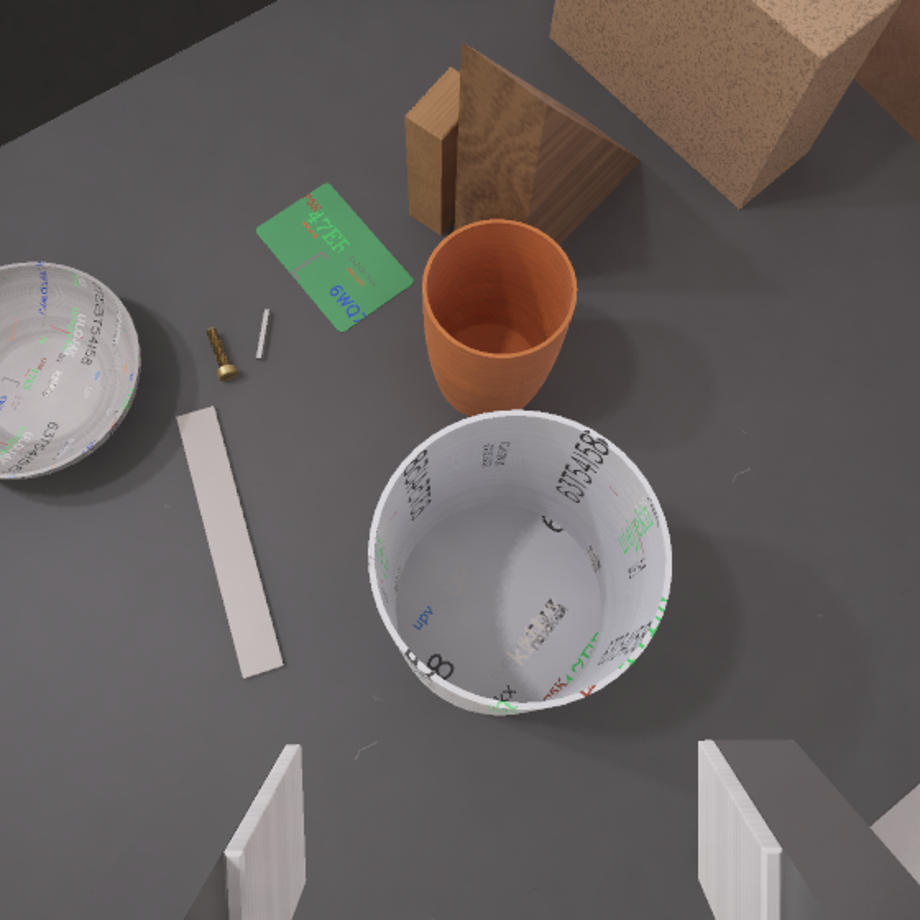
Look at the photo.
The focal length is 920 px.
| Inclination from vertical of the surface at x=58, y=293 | 43 deg |
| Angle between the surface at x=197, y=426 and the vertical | 90 deg |
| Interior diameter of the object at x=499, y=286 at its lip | 6.8 centimetres |
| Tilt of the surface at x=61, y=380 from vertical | 90 deg |
